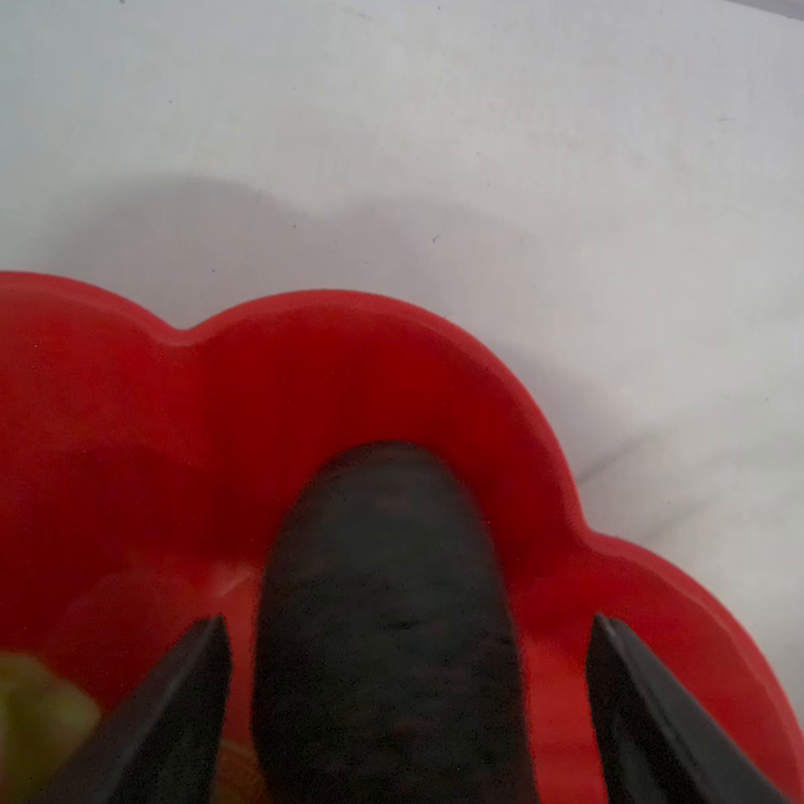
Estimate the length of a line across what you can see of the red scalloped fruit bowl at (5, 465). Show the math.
Actual span ≈ 10.4 cm
Opposite edges: (237, 740), (263, 299)
Span in pixels = √((263 − 237)² + (740 − 299)²) = 442 px
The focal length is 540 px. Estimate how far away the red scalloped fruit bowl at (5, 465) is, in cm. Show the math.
Distance = focal length × actual span / span in pixels = 540 × 10.4 / 442 = 12.7 cm
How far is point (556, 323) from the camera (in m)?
0.17
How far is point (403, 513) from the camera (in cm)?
9.4
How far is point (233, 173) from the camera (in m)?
0.17
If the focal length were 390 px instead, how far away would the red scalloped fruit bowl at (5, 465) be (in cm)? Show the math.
Distance = focal length × actual span / span in pixels = 390 × 10.4 / 442 = 9.2 cm
